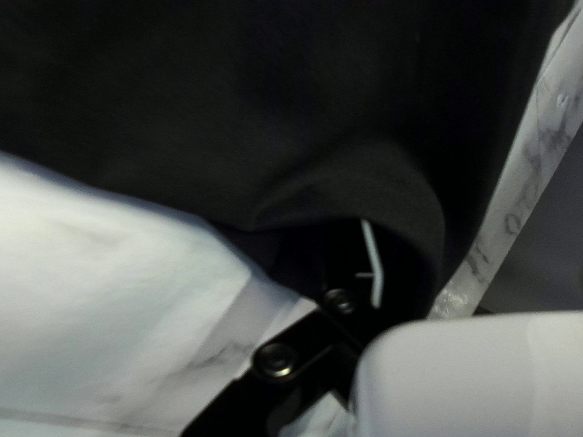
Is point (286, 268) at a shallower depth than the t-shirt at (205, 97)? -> no
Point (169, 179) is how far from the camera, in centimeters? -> ~12.3 centimeters
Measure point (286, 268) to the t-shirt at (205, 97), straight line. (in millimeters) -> ~75 millimeters
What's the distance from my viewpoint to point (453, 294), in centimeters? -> ~35.1 centimeters
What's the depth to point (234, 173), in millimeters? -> ~133 millimeters
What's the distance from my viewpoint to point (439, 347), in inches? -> ~2.9 inches
